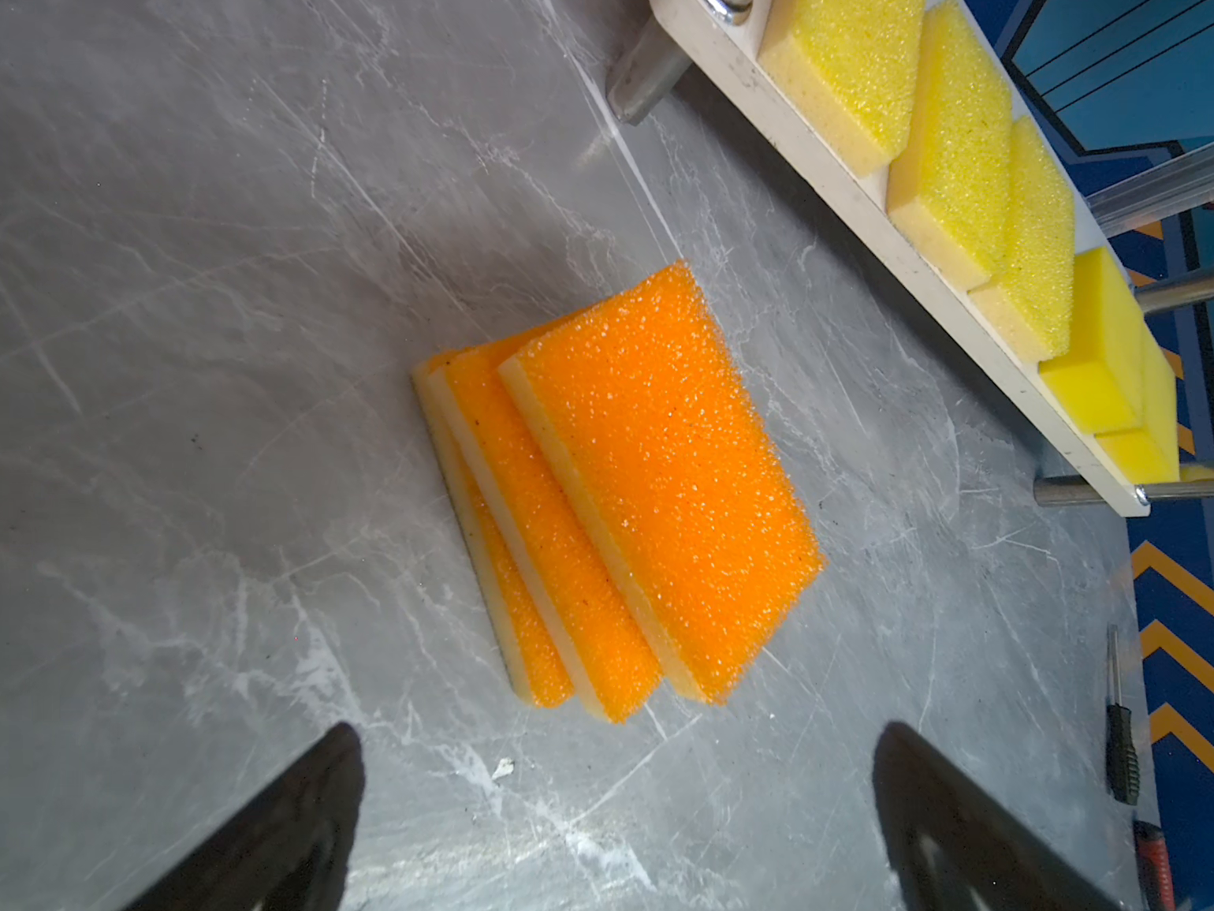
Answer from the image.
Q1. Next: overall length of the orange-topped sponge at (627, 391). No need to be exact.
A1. 11 cm.

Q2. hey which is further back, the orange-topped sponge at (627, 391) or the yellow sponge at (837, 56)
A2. The yellow sponge.

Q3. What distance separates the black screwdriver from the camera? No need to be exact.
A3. 47 cm.

